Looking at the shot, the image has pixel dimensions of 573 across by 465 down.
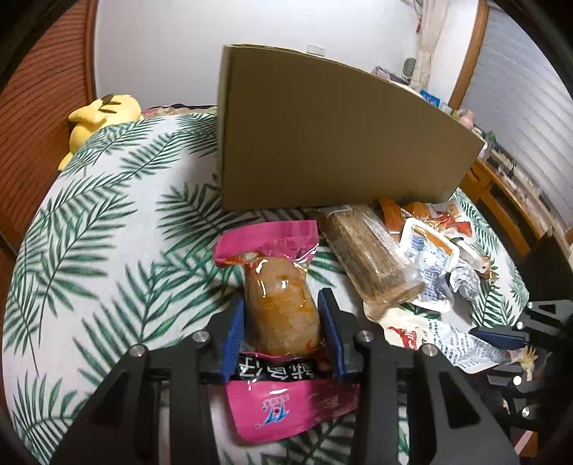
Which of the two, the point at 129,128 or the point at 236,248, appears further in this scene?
the point at 129,128

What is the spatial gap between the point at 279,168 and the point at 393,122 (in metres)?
0.096

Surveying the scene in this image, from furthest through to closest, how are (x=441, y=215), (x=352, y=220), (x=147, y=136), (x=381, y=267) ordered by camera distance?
(x=147, y=136)
(x=441, y=215)
(x=352, y=220)
(x=381, y=267)

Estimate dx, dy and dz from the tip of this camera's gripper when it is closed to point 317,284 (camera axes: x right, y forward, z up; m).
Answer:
(0.023, 0.016, 0.003)

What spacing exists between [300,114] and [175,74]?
193.1 centimetres

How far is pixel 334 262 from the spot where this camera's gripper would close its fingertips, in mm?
52

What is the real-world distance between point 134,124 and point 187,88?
1.687 m

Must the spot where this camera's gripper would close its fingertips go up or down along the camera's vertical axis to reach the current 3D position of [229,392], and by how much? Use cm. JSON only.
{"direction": "down", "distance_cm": 3.1}

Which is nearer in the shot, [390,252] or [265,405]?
[265,405]

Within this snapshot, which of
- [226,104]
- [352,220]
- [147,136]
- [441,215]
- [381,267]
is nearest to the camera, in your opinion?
[226,104]

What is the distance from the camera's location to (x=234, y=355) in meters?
0.079

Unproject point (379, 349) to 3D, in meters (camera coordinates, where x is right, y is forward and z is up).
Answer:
(0.035, 0.068, -0.041)

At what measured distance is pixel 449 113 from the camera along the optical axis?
123.4cm

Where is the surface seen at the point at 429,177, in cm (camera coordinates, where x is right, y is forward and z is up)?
(16.4, 20.3, 6.8)

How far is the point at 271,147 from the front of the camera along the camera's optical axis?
0.446 ft

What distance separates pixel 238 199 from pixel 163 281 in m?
0.083

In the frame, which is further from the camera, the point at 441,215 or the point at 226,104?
the point at 441,215

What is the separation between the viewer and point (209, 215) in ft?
0.550

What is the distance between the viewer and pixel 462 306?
0.513 ft

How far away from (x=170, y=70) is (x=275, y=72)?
1.933m

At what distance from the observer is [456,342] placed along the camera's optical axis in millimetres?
114

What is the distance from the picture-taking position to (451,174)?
0.684ft

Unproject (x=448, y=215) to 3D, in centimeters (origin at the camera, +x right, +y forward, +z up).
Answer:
(20.7, 22.0, 2.8)

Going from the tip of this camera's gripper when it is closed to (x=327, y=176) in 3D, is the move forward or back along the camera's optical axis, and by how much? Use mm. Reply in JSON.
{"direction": "forward", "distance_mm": 38}

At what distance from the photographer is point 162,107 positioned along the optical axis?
0.933 meters

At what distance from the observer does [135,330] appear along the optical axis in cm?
9.9

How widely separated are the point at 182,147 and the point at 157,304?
0.195 meters
